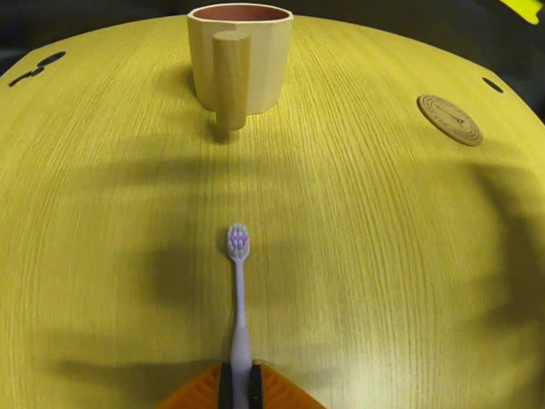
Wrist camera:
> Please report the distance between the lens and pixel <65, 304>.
0.122 metres
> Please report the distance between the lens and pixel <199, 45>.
0.170 metres
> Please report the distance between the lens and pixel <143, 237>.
0.154 metres
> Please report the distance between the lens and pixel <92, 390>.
0.097 metres
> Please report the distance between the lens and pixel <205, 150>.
0.197 metres
